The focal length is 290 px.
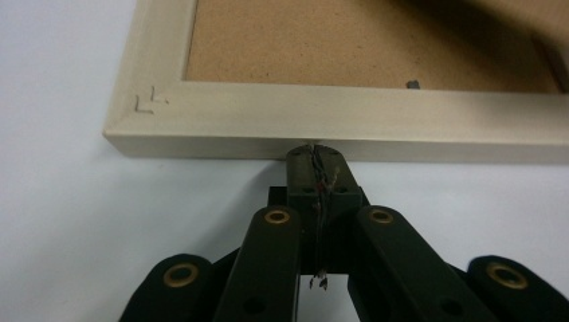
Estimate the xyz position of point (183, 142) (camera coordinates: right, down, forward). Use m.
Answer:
(-0.046, -0.008, 0.132)

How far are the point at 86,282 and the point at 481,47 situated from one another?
24.2cm

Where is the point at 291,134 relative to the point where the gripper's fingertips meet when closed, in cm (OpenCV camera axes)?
(-0.7, -1.2, 0.5)

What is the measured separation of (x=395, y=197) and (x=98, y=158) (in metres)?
0.142

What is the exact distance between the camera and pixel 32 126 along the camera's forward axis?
0.139m

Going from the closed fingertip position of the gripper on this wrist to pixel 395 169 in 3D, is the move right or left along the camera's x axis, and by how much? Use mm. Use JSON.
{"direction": "right", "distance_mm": 46}

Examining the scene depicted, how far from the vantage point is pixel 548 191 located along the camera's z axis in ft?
0.472

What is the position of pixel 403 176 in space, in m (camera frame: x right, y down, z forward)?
(0.059, 0.008, 0.145)

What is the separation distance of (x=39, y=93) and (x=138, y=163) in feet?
0.219

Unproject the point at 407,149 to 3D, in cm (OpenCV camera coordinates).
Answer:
(5.8, -0.6, 13.9)

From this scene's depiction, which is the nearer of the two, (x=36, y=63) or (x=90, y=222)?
(x=90, y=222)

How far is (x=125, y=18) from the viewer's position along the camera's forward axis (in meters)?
0.173

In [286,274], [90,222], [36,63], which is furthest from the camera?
[36,63]

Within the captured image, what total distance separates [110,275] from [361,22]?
0.630 ft

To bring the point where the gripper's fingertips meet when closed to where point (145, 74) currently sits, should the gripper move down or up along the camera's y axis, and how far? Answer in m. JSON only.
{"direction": "up", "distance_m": 0.044}

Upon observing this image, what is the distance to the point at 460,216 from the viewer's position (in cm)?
13.6

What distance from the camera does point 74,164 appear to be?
133 mm

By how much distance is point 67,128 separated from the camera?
14.0cm

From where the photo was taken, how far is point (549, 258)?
13.0 centimetres

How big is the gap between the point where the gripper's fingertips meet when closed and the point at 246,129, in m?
0.030

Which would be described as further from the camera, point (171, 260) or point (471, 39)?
point (471, 39)

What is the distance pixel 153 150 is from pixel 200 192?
0.030m

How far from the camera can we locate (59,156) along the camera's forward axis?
13.4 centimetres

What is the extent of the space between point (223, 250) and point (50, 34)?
15.8cm

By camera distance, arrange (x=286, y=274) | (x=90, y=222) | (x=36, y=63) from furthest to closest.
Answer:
(x=36, y=63)
(x=90, y=222)
(x=286, y=274)

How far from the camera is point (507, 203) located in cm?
13.9

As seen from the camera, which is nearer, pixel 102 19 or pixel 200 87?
pixel 200 87
